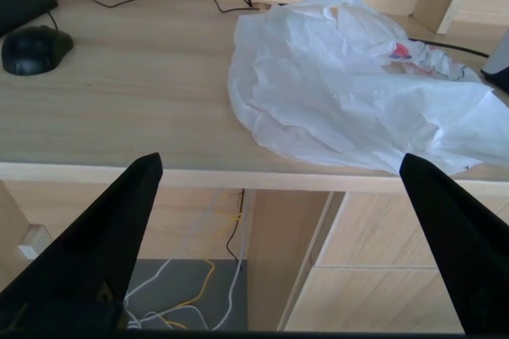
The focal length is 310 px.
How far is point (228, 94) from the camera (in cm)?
35.6
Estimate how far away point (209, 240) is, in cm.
116.1
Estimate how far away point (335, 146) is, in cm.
28.3
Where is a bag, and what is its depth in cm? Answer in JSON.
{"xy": [365, 85], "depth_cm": 21.1}
